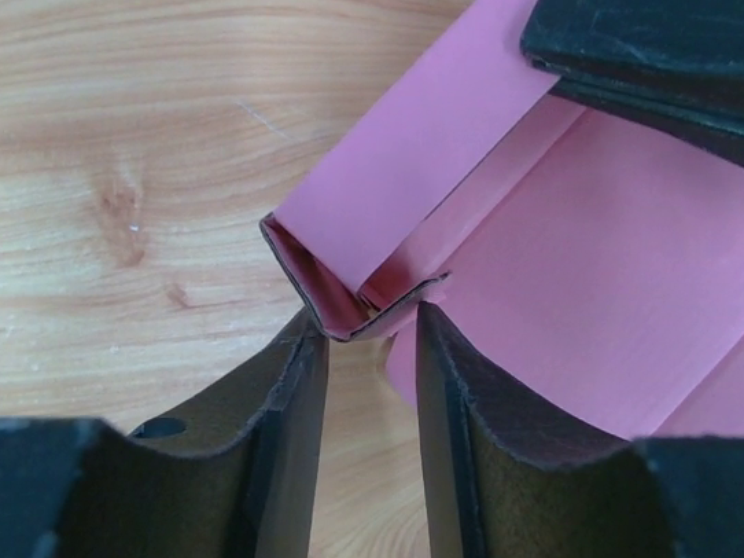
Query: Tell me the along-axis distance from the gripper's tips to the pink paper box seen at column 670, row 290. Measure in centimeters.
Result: 2.3 cm
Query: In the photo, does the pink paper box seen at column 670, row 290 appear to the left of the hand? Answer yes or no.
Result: No
